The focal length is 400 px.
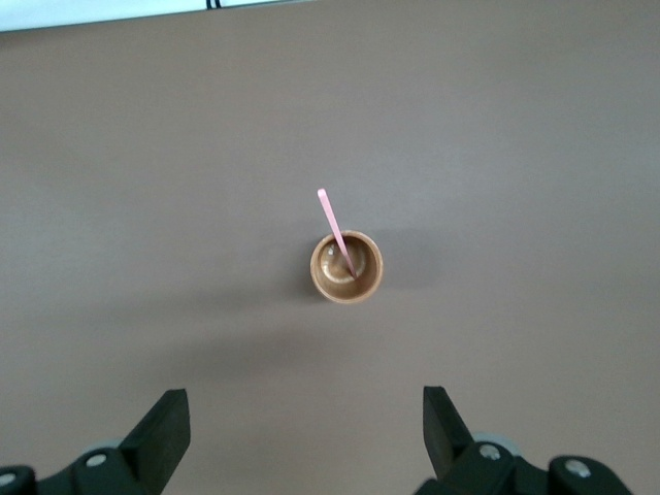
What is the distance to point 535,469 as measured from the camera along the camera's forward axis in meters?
0.104

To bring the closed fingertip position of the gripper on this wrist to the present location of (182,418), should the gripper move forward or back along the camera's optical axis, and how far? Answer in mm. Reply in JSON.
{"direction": "back", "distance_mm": 19}

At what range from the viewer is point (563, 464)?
97 millimetres

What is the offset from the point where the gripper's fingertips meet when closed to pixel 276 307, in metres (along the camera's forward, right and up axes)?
(0.411, -0.069, -0.025)

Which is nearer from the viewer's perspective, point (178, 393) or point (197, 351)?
point (178, 393)

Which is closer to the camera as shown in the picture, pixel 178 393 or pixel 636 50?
pixel 178 393

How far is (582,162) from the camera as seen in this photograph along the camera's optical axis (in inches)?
22.22

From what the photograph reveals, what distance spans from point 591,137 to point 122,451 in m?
0.658

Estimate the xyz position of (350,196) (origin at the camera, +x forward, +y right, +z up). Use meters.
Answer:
(0.568, 0.025, 0.075)

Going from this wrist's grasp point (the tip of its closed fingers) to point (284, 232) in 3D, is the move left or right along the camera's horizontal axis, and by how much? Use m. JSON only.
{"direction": "left", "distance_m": 0.058}

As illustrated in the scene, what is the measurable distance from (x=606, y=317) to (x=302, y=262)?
448mm

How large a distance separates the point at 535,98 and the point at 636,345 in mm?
387

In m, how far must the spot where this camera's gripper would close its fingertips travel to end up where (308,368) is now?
0.430

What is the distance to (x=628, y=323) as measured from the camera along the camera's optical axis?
574 mm

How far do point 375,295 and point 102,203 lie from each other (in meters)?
0.413

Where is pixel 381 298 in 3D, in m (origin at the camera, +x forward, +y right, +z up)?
(0.574, 0.070, -0.071)

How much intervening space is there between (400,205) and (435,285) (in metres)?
0.125

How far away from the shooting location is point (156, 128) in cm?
56.4

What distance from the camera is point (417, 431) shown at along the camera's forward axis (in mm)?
581

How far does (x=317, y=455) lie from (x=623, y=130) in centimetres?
64.3

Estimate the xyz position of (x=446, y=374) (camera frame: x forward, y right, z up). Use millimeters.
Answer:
(577, 165, -183)

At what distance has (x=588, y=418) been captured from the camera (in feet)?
1.902

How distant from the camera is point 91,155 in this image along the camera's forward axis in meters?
0.565

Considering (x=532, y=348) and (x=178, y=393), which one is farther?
(x=532, y=348)

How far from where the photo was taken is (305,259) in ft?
1.878
